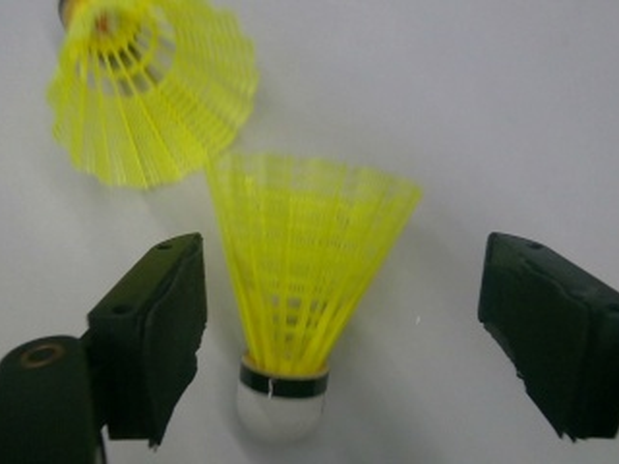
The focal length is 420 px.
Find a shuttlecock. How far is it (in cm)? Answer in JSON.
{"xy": [151, 89], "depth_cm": 16.0}
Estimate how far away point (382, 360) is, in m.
0.147
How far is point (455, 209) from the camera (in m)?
0.165
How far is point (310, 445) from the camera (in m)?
0.137
